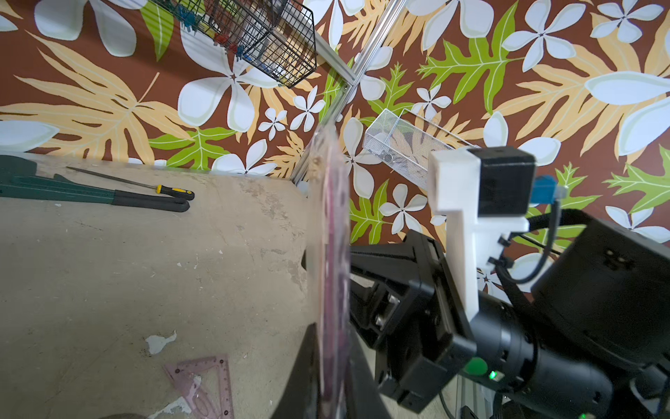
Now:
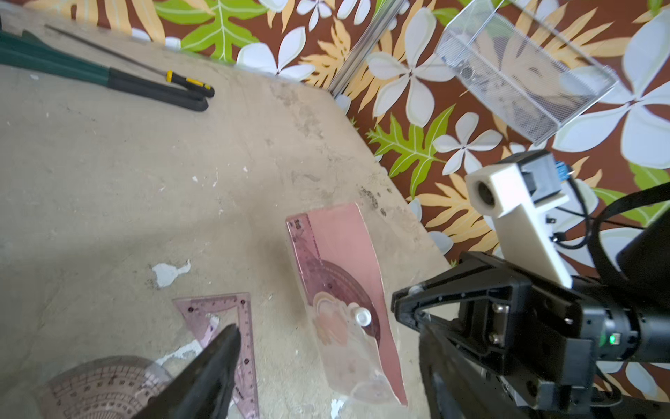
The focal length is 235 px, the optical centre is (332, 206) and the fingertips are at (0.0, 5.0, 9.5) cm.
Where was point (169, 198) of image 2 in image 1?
[158, 282]
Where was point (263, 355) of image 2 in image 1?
[241, 407]
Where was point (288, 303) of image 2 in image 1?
[261, 360]
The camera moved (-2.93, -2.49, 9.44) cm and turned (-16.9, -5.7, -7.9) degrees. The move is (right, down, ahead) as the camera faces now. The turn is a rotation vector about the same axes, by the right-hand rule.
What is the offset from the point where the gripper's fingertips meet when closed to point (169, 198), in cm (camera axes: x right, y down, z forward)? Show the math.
Same point in image 1: (158, 282)
Lens distortion: small
Without the rotation = (158, 282) rotated by (16.9, 5.7, 7.9) degrees = (194, 188)
Parallax in x = 194 - 169 = 25 px
Pixels from centre = 194 - 332 = -138 px
Depth = (focal length * move right - pixels from centre * move ahead) / parallax = (235 * (-2.93) - (-138) * 9.44) / 25 = (-688.55 - (-1302.72)) / 25 = 614.17 / 25 = 24.6 cm
Right of the camera = (x - centre x) * depth / focal length = (169 - 332) * 24.6 / 235 = -17.1 cm
Down from the camera = (y - centre y) * depth / focal length = (198 - 206) * 24.6 / 235 = -0.8 cm
Offset = (right, down, depth) - fingertips = (-17.1, -0.8, 24.6) - (0.0, 5.0, 9.5) = (-17.1, -5.8, 15.1) cm
Between the fingers? no
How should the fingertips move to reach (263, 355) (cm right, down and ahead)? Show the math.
Same point in image 1: (241, 407)
Lens distortion: small
Without the rotation = (241, 407) rotated by (16.9, 5.7, 7.9) degrees = (262, 295)
Parallax in y = 295 - 355 = -60 px
Pixels from centre = 295 - 206 = 89 px
Depth = (focal length * move down - pixels from centre * move ahead) / parallax = (235 * (-2.49) - 89 * 9.44) / (-60) = (-585.15 - 840.16) / (-60) = -1425.31 / (-60) = 23.8 cm
Right of the camera: about -6.9 cm
Down from the camera: about 14.3 cm
Offset = (right, down, depth) - fingertips = (-6.9, 14.3, 23.8) - (0.0, 5.0, 9.5) = (-6.9, 9.3, 14.3) cm
Between the fingers? no
